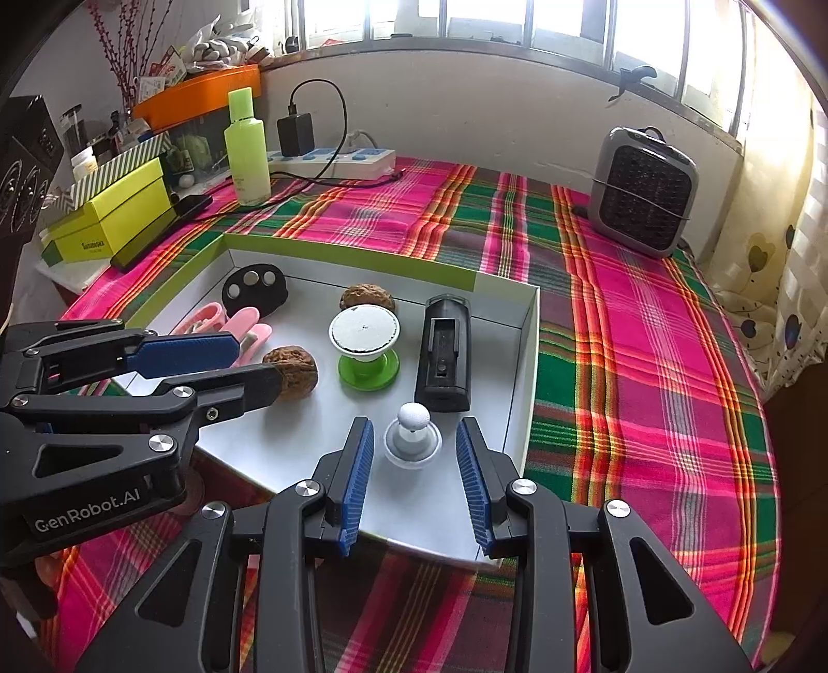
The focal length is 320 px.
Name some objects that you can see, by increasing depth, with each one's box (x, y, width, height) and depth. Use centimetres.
1. white shallow box: [127, 234, 412, 331]; 12.4 cm
2. white suction cup hook: [384, 403, 58, 66]; 12.7 cm
3. brown walnut: [339, 284, 56, 28]; 17.0 cm
4. black oval object: [221, 264, 67, 55]; 19.3 cm
5. gray portable heater: [588, 127, 110, 130]; 23.2 cm
6. light green bottle: [225, 87, 46, 119]; 27.3 cm
7. white power strip: [268, 148, 128, 32]; 35.2 cm
8. black power adapter: [277, 103, 38, 54]; 36.0 cm

